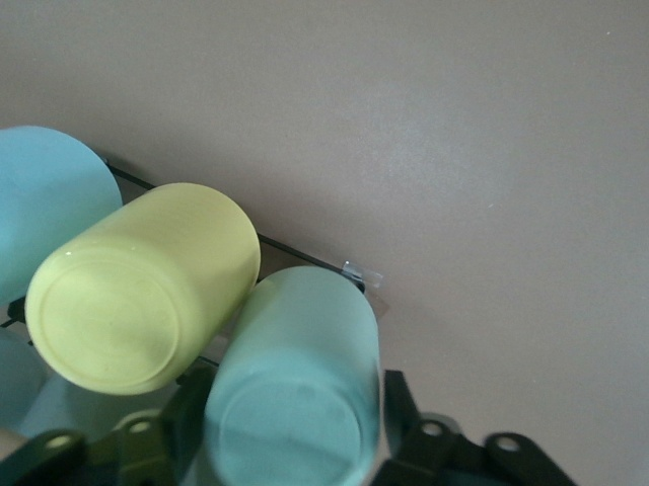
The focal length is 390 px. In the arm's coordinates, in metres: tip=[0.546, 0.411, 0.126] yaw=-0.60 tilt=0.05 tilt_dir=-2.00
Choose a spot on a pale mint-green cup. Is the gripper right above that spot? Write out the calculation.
Pale mint-green cup: pixel (295, 389)
Spot straight below the gripper: (301, 387)
Offset right in the image ≈ 0.001 m
Offset up in the image ≈ 0.025 m
Image right, in the arm's axes = (cos(yaw), sin(yaw)) = (cos(-0.60), sin(-0.60)) = (0.825, -0.565)
Image up, in the arm's axes = (-sin(yaw), cos(yaw)) = (0.565, 0.825)
Move = offset right × image right + offset up × image up = 0.001 × (0.825, -0.565) + 0.025 × (0.565, 0.825) = (0.015, 0.020) m
Target = tip + move = (0.546, 0.411) + (0.015, 0.020) = (0.561, 0.431) m
Length of the move = √(0.015² + 0.020²) = 0.025 m
Lined up (within 0.02 m)? 0.025 ≥ 0.02, so no
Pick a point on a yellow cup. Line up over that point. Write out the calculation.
Yellow cup: pixel (143, 289)
Spot straight below the gripper: (301, 387)
Offset right in the image ≈ -0.048 m
Offset up in the image ≈ 0.052 m
Image right, in the arm's axes = (cos(yaw), sin(yaw)) = (cos(-0.60), sin(-0.60)) = (0.825, -0.565)
Image up, in the arm's axes = (-sin(yaw), cos(yaw)) = (0.565, 0.825)
Move = offset right × image right + offset up × image up = -0.048 × (0.825, -0.565) + 0.052 × (0.565, 0.825) = (-0.010, 0.070) m
Target = tip + move = (0.546, 0.411) + (-0.010, 0.070) = (0.536, 0.481) m
Length of the move = √((-0.010)² + 0.070²) = 0.071 m
Lined up to begin with (within 0.02 m)? 0.071 ≥ 0.02, so no
